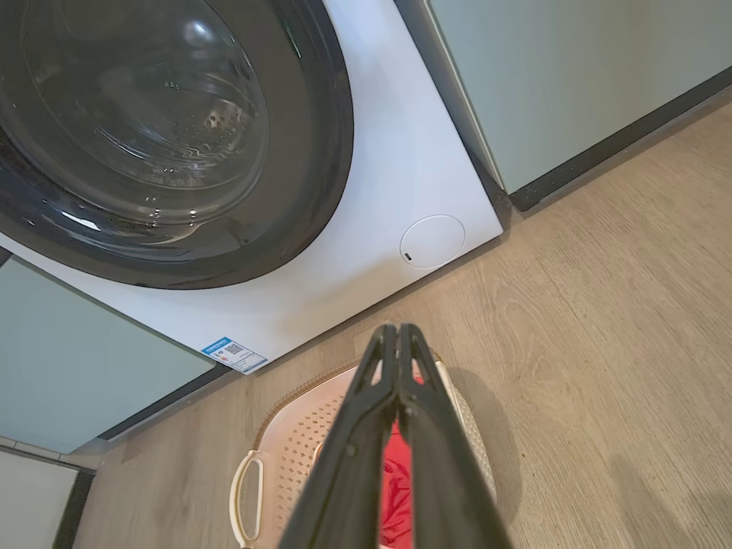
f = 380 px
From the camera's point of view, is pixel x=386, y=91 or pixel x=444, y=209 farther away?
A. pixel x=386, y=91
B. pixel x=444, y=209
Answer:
B
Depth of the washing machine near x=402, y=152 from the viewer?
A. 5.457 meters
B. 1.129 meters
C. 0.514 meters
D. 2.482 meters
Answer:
C
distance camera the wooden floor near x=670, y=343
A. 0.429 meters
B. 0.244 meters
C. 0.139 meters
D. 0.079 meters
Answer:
A
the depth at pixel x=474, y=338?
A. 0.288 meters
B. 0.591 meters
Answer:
B
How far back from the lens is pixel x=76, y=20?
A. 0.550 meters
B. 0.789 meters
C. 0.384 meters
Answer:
C
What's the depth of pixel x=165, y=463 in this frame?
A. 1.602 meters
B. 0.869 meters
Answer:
B
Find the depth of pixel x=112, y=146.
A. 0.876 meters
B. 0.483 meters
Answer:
B
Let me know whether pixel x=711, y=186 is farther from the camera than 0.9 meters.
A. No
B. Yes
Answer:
A
